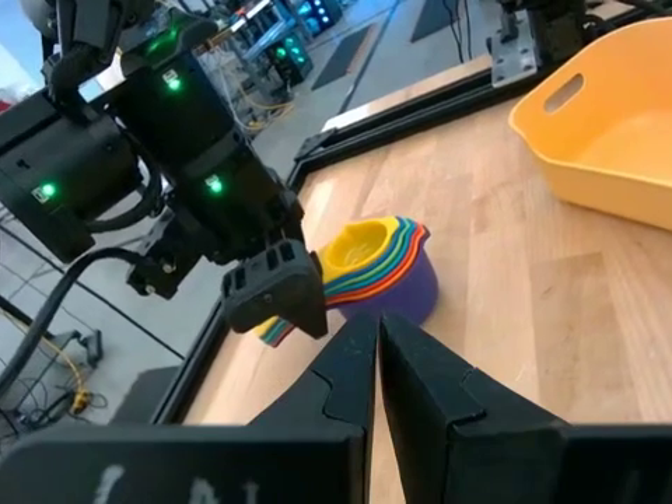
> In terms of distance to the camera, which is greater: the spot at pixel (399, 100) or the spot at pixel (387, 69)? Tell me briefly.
It would be the spot at pixel (387, 69).
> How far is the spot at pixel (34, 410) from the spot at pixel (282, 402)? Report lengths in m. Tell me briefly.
About 3.247 meters.
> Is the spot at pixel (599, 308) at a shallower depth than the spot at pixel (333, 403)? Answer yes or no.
No.
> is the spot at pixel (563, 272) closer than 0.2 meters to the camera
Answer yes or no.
No.
